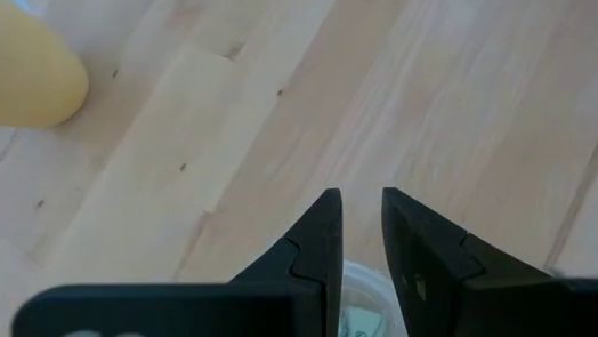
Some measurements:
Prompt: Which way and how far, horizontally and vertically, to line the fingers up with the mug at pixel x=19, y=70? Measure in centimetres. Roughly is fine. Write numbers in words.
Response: left by twenty centimetres and up by two centimetres

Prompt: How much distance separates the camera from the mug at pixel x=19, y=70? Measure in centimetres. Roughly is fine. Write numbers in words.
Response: twenty-three centimetres

